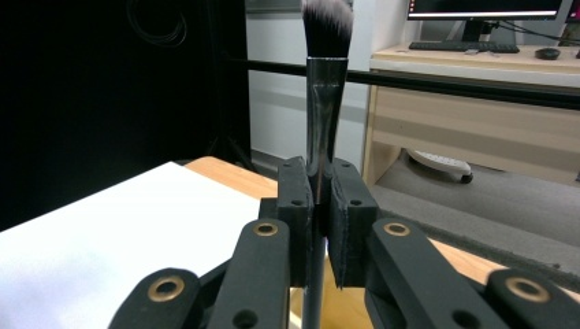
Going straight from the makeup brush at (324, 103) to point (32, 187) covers 1442mm.
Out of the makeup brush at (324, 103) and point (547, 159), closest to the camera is the makeup brush at (324, 103).
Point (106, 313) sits 326mm from the camera.
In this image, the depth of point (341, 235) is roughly 81mm.
